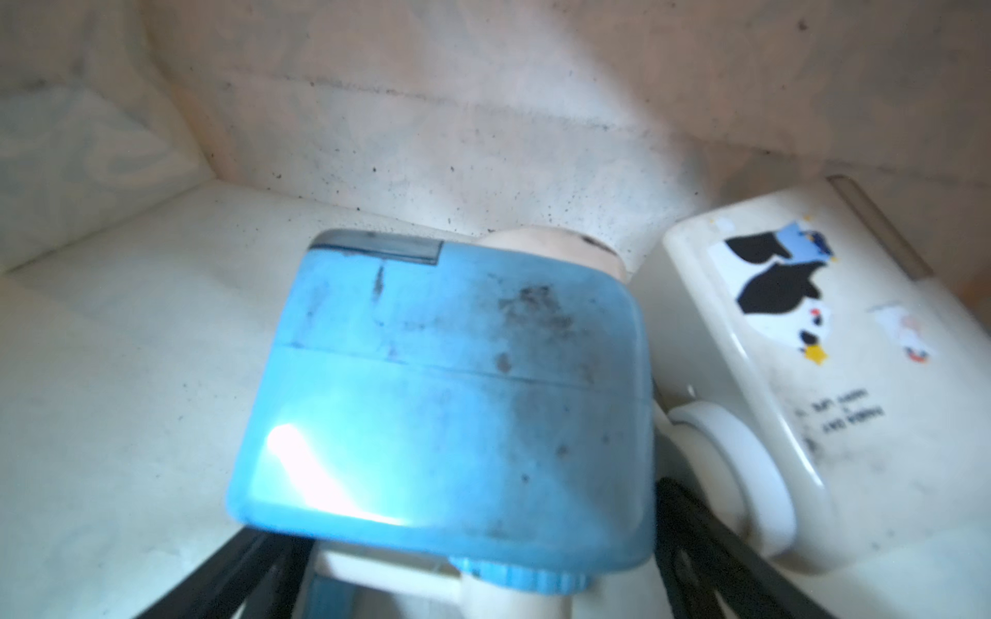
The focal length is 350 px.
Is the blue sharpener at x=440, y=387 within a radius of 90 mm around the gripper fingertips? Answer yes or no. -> yes
